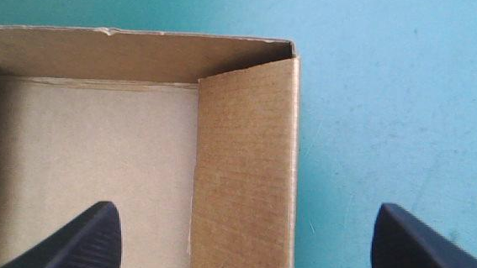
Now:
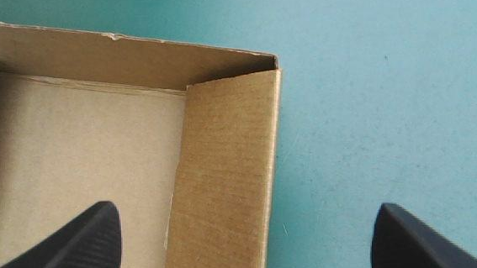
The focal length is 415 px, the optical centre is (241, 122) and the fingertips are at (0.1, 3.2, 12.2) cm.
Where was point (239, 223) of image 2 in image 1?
[262, 230]
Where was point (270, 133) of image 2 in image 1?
[290, 131]
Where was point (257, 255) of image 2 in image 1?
[283, 265]
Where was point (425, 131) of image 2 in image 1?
[463, 113]
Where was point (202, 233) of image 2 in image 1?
[225, 239]
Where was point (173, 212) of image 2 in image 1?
[194, 216]
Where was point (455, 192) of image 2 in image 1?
out of view
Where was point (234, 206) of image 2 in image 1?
[256, 211]
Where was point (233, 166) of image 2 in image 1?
[252, 168]
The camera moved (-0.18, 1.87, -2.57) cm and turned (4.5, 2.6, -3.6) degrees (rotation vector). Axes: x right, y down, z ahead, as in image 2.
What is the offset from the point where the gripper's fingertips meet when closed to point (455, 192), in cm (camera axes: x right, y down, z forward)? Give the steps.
Same point in image 1: out of view, so can't triangulate
Depth ≈ 31.6 cm
Right of the camera ≈ 16.1 cm
Down from the camera ≈ 5.3 cm
From the fingertips = (right, down, depth) − fingertips = (16.1, 5.3, 31.6) − (0.1, 3.2, 12.2) = (16.0, 2.1, 19.4) cm
Between the fingers? no
